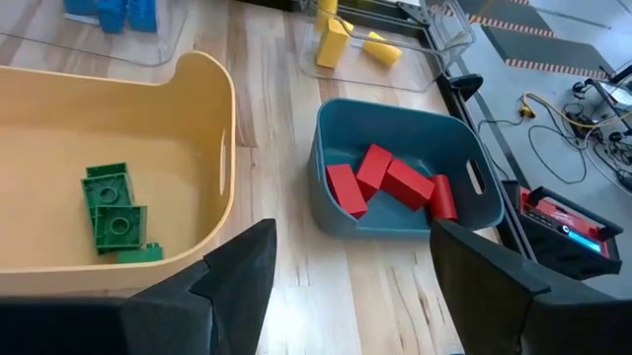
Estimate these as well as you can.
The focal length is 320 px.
How much more forward travel do the fingers need to be level with the yellow tray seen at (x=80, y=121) (metres)? Leave out the unit. 0.212
For the fingers to point straight at the yellow tray, how much horizontal and vertical travel is needed (metres)? 0.243 left, 0.001 up
